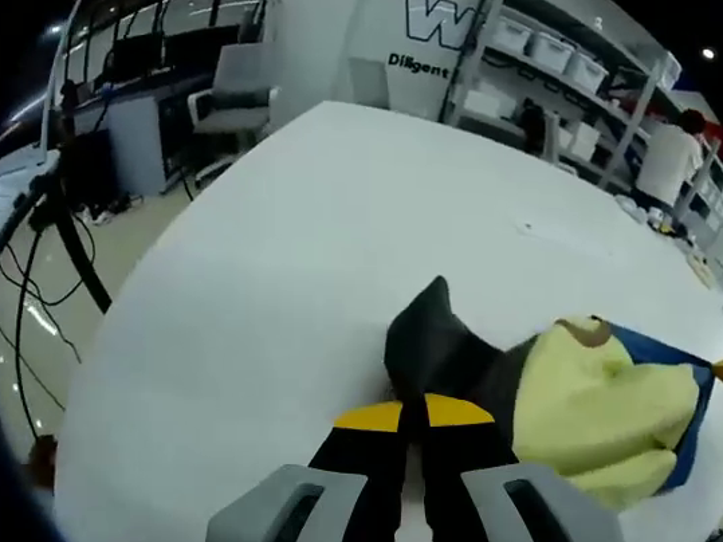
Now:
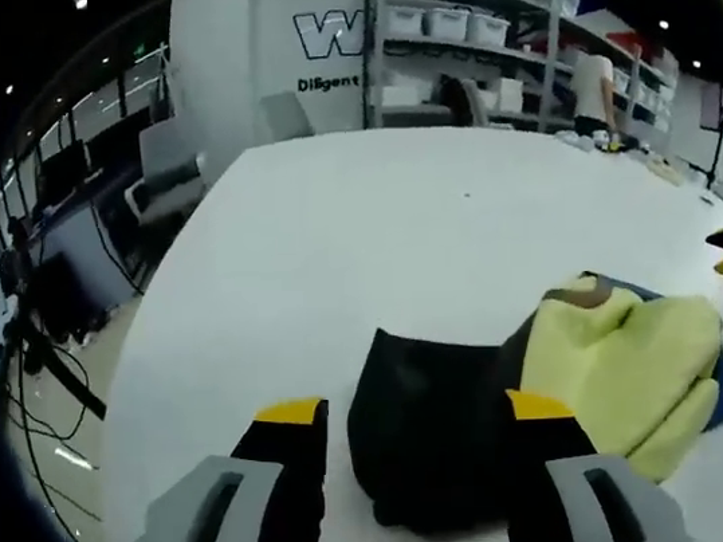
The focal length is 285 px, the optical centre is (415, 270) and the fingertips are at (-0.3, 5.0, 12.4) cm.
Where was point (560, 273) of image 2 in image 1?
[573, 310]
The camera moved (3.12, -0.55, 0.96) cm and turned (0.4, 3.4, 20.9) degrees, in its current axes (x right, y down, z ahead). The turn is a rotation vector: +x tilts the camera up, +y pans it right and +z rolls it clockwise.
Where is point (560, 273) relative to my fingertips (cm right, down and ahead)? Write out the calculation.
Same point in image 1: (573, 310)
Lens distortion: too large to triangulate
Estimated depth ~ 29.8 cm
Right of the camera ~ 16.6 cm
Down from the camera ~ 0.2 cm
Offset = (right, down, depth) - fingertips = (16.6, 0.2, 29.8) - (-0.3, 5.0, 12.4) = (16.9, -4.8, 17.4) cm
Between the fingers? no
